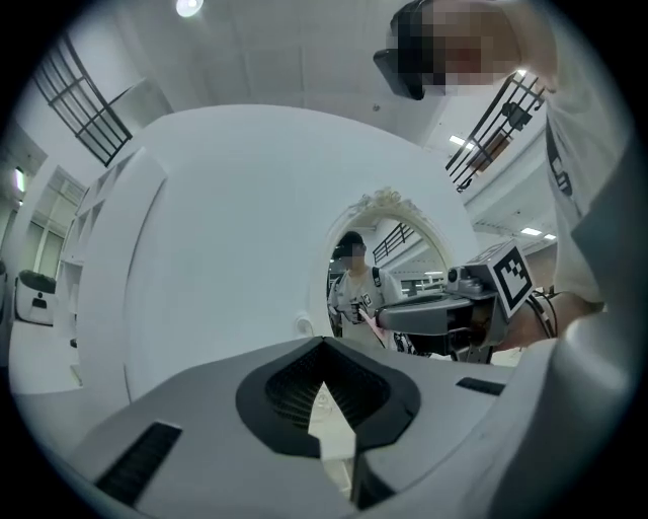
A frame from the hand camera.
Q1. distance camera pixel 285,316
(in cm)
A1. 41.9 cm

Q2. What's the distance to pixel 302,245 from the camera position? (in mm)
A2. 486 mm

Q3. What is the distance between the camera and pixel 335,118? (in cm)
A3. 78.6 cm

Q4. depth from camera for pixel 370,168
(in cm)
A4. 62.3 cm

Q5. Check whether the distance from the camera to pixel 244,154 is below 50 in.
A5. Yes

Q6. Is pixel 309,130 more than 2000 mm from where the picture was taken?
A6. No

